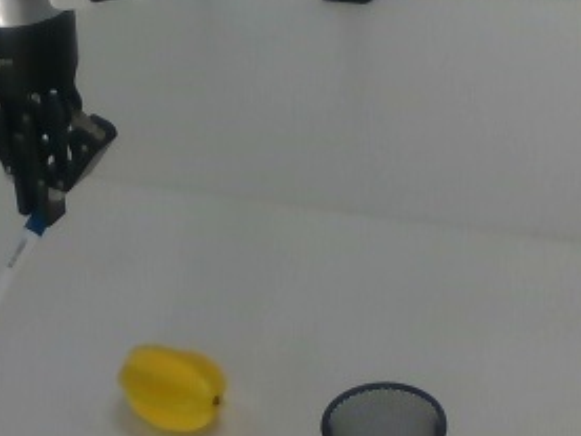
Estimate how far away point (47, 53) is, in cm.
80.9
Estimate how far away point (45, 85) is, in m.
0.823
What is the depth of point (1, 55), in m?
0.804
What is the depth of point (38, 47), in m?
0.804
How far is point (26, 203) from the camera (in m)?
0.927
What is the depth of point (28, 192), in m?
0.925
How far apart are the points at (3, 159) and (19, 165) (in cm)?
1.3
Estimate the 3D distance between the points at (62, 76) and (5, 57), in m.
0.043
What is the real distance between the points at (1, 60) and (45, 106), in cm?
5.2
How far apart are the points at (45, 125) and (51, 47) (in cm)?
6.5
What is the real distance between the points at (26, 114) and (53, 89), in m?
0.031
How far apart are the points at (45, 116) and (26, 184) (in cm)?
8.3
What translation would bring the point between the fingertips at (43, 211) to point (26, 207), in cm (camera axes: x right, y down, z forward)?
-1.2, -0.3, -0.6
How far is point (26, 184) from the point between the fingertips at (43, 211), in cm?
2.7
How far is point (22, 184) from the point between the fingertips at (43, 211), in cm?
3.1
